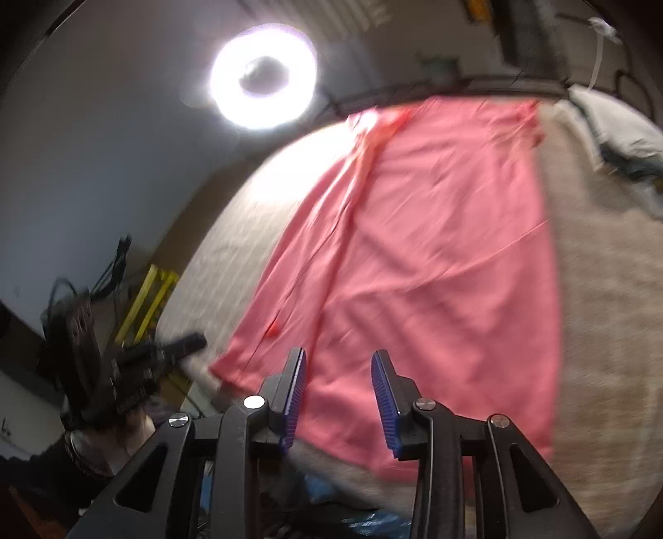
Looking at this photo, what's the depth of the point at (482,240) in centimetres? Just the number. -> 19.6
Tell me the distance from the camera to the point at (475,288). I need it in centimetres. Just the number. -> 17.9
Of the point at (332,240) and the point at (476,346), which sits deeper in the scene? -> point at (332,240)
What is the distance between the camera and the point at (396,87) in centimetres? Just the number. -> 85.1
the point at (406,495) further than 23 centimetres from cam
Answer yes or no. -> No.
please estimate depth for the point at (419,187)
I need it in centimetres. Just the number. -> 27.1
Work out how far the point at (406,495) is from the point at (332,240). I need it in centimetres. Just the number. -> 26.1
